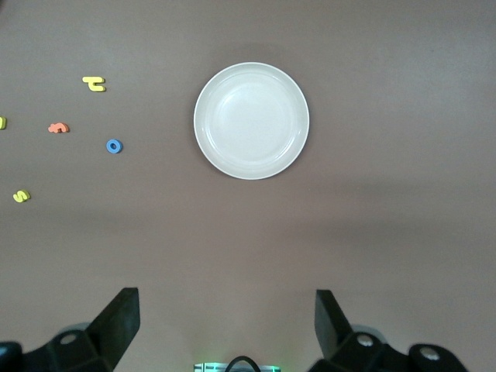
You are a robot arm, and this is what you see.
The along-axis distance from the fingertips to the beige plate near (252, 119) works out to 38.8 cm.
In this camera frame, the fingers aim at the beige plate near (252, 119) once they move up.
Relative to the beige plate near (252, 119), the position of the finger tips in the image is lower.
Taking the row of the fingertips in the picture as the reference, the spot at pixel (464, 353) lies below it.
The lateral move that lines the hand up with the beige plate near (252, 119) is 1.8 cm to the right.
